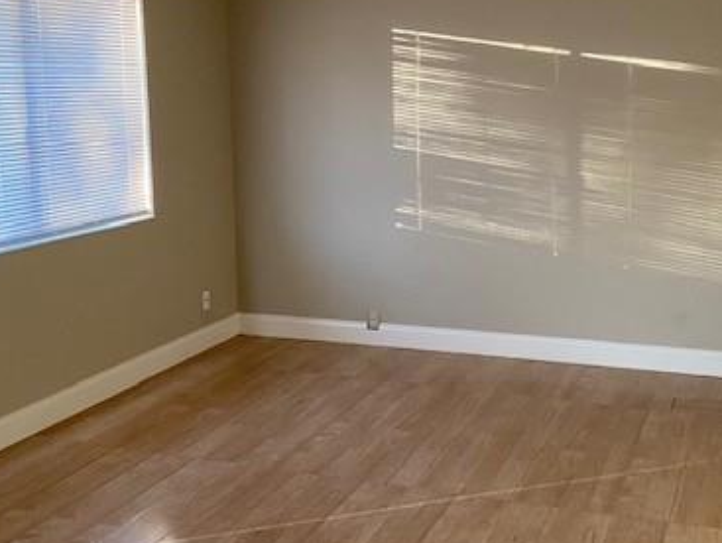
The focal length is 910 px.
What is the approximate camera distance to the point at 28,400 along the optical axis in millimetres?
4215

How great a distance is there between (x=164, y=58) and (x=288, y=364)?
184 cm

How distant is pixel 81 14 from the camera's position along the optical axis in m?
4.42

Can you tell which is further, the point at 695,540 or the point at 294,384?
the point at 294,384

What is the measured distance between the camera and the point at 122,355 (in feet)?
15.8

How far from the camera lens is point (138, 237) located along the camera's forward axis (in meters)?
4.89

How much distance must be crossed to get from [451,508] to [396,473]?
1.26 feet

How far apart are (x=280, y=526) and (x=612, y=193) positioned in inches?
101

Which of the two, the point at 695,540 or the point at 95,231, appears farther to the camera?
the point at 95,231

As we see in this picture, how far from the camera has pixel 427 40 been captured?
16.6 ft

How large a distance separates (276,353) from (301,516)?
2.12 meters

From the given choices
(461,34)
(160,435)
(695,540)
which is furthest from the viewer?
(461,34)

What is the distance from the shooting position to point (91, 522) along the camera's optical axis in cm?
338

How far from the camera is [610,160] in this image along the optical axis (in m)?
4.75

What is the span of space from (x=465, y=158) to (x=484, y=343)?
1.07m

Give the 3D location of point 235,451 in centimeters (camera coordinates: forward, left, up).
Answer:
(400, 54, -77)

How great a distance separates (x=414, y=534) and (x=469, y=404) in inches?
52.4

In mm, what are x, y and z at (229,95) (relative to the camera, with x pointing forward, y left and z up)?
(5624, 813, 1093)

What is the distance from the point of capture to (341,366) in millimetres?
5119

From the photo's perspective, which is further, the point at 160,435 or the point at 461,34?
the point at 461,34

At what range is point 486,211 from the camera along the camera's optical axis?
5090mm

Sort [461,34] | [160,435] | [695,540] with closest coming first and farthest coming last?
[695,540], [160,435], [461,34]

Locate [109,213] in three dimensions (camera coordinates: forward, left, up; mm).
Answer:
(4748, 1292, 303)
